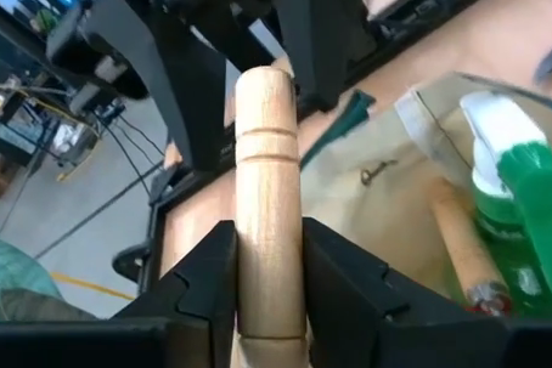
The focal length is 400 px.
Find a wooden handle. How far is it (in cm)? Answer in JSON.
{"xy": [272, 311], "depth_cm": 8.6}
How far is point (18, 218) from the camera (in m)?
4.718
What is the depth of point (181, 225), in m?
0.556
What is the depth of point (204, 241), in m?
0.089
